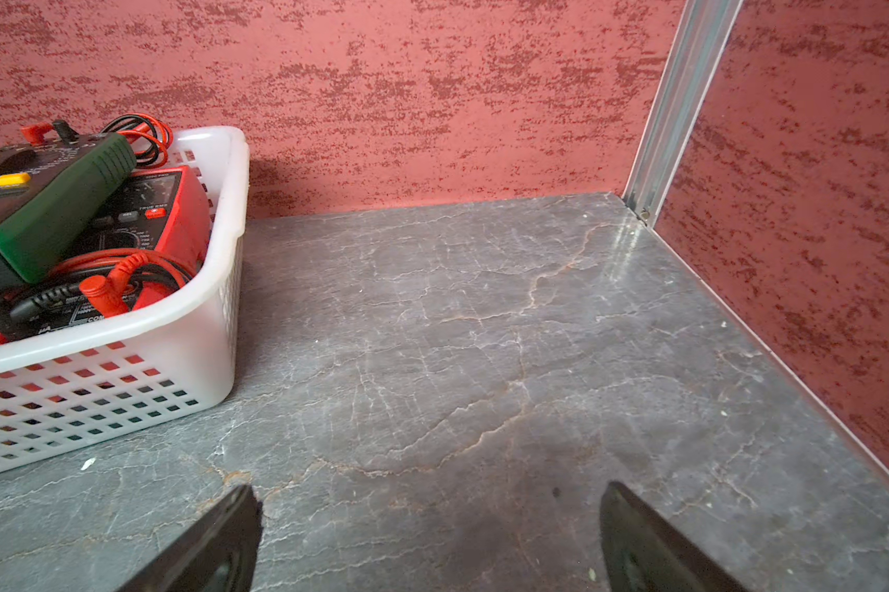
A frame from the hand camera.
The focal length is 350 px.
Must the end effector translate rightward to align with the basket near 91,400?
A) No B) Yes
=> A
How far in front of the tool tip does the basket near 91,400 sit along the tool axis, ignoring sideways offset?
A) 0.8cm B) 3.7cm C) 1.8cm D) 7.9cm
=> D
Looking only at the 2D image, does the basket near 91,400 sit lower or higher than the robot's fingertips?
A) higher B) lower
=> A
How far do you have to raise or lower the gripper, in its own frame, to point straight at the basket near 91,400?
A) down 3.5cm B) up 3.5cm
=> A
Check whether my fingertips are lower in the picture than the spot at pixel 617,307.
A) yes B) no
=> A
